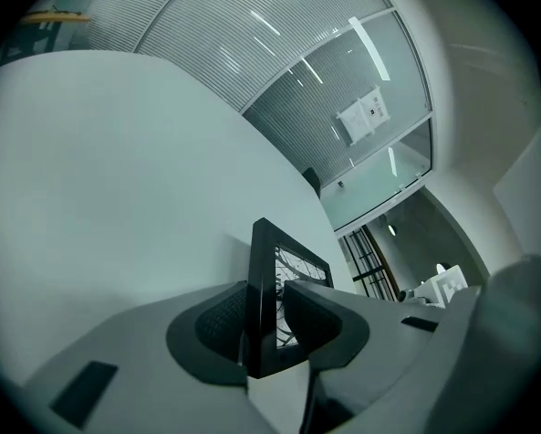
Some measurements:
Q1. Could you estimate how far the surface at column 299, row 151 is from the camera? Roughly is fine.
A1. approx. 118 cm

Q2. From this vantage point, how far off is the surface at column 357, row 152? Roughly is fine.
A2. approx. 119 cm

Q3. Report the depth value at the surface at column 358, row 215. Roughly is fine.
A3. approx. 204 cm

